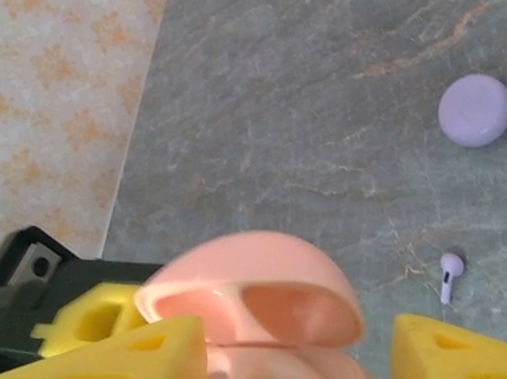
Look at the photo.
### How far in front of the tool tip does the round lilac case at 475,110 sit along the gripper's pointing direction, ignoring sideways offset?
25.3 centimetres

### does the gripper need to shift left to line up with the round lilac case at 475,110
no

